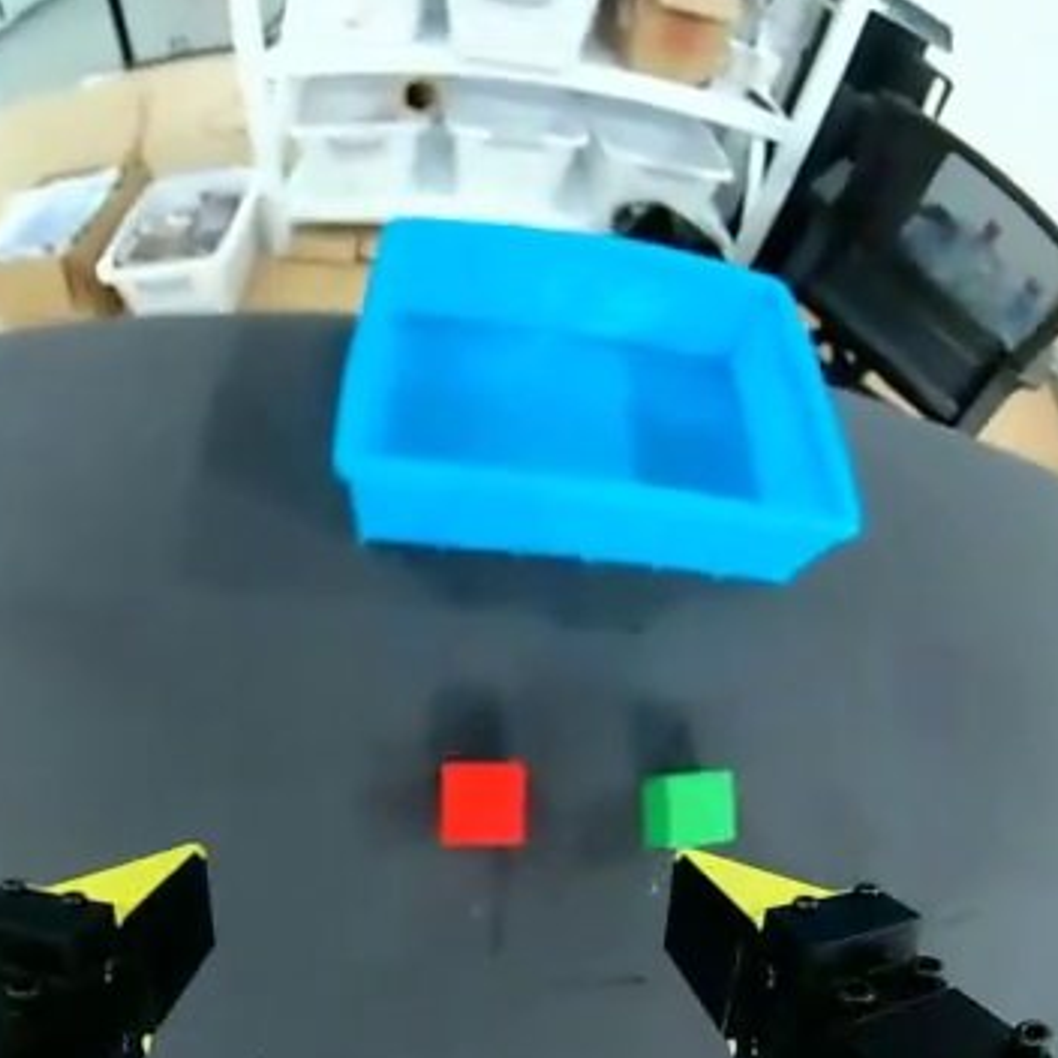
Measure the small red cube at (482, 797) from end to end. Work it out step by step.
Physical size ≈ 3.3 cm
Opposite edges: (482, 761), (482, 849)
Apparent size = 849 − 761 = 88 px
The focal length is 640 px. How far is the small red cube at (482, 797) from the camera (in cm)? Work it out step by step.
Depth = focal length × physical size ÷ apparent size = 640 × 3.3 ÷ 88 = 24.0 cm
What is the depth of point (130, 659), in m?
0.267
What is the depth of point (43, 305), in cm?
112.7
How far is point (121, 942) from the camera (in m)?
0.073
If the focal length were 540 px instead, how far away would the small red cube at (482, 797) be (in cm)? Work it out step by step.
Depth = focal length × physical size ÷ apparent size = 540 × 3.3 ÷ 88 = 20.2 cm
